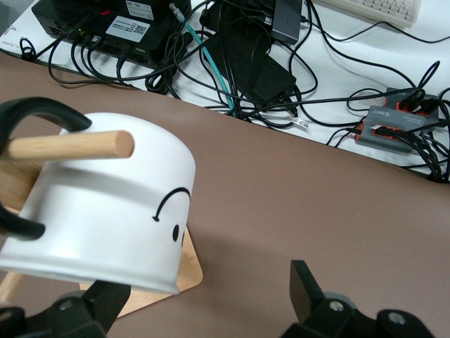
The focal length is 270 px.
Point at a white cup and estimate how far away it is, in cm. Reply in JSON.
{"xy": [113, 215], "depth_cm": 12.5}
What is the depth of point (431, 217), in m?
0.433
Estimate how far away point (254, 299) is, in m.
0.376
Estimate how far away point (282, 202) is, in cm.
43.3
